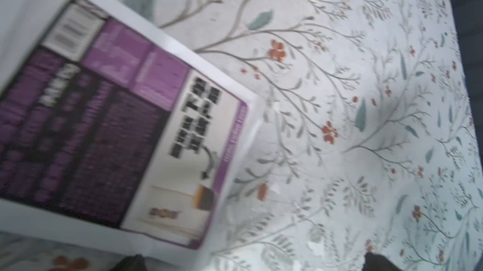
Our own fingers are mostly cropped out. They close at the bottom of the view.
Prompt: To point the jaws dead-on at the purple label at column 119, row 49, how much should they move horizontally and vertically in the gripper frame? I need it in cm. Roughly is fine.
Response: Left 6 cm, up 7 cm

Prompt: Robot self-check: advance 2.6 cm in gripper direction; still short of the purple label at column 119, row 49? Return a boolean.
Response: True

